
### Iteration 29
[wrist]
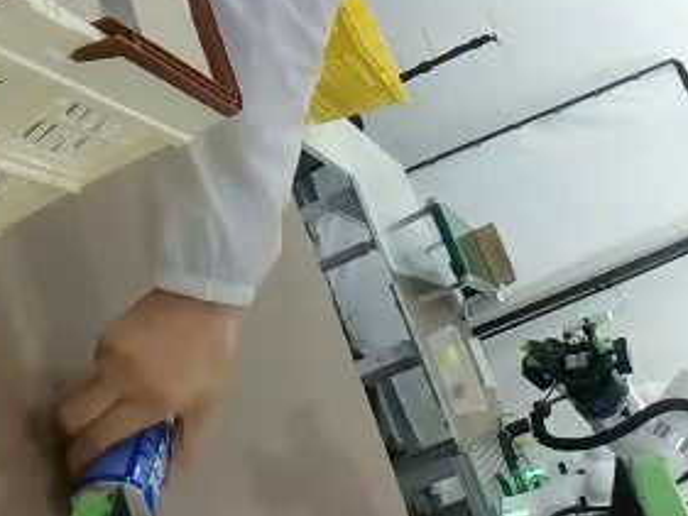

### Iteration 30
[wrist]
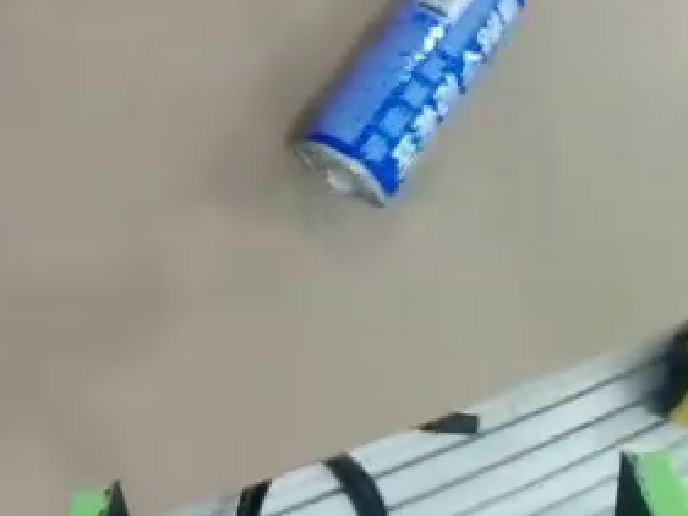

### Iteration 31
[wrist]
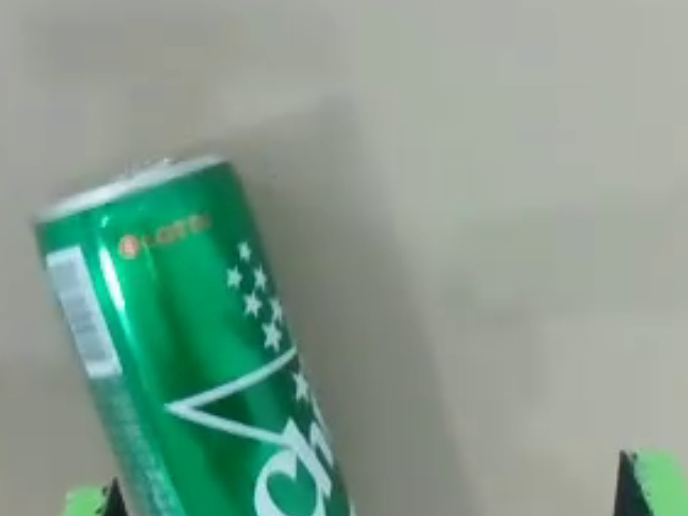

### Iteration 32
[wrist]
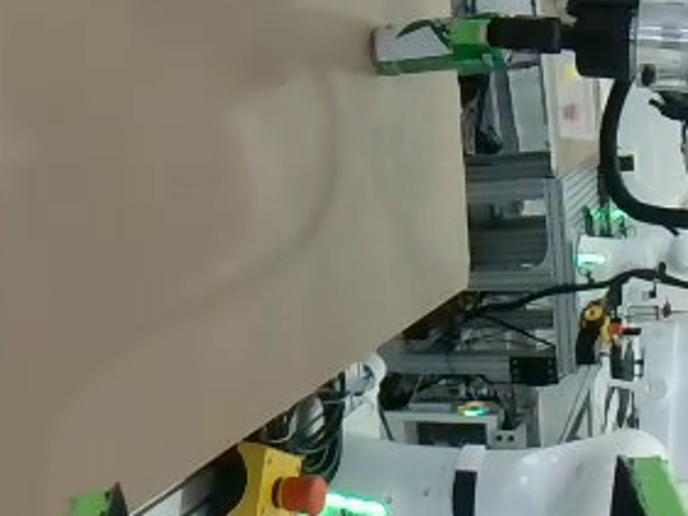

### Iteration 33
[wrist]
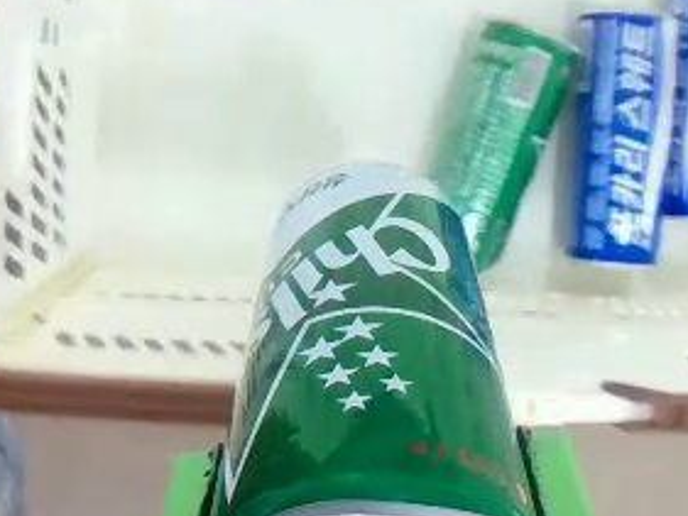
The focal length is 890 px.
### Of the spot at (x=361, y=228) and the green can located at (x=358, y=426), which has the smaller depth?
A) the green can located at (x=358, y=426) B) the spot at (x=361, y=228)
A) the green can located at (x=358, y=426)

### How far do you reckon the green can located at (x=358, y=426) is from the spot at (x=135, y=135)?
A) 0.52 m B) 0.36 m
B) 0.36 m

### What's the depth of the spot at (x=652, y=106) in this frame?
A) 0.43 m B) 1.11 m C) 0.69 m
A) 0.43 m

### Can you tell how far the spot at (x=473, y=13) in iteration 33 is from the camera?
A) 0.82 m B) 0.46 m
B) 0.46 m

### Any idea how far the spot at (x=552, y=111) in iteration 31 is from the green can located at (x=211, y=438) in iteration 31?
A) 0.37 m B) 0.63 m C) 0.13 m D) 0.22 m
C) 0.13 m

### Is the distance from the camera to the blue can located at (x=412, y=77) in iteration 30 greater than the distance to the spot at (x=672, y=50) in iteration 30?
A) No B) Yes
A) No

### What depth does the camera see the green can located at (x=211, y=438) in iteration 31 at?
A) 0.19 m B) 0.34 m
A) 0.19 m

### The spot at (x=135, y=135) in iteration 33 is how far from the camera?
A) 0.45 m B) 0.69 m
A) 0.45 m

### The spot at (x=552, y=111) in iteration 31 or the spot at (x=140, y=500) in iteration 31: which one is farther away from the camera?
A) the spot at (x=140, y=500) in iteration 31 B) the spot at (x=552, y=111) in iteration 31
B) the spot at (x=552, y=111) in iteration 31

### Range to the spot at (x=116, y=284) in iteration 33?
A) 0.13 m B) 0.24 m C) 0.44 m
C) 0.44 m

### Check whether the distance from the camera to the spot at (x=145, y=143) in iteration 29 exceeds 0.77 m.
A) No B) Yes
A) No

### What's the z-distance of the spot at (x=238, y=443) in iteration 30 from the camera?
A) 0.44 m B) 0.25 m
A) 0.44 m

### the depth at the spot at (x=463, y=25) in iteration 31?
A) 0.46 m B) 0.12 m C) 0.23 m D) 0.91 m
C) 0.23 m

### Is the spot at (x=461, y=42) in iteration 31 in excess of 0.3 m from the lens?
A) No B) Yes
A) No

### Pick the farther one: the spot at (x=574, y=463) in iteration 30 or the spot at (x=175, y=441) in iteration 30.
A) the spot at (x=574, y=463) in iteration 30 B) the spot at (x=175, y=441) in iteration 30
A) the spot at (x=574, y=463) in iteration 30

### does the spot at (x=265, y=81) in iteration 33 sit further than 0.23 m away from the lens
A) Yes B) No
A) Yes

